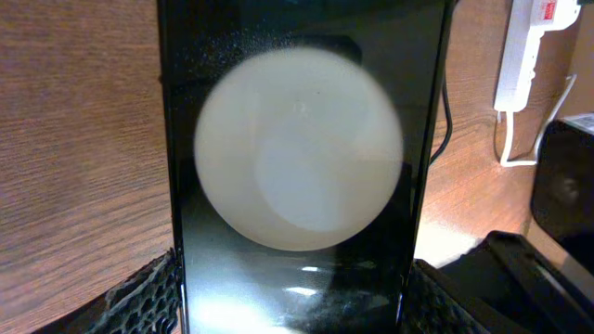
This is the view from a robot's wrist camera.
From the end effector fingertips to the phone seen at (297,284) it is 0.4 centimetres.
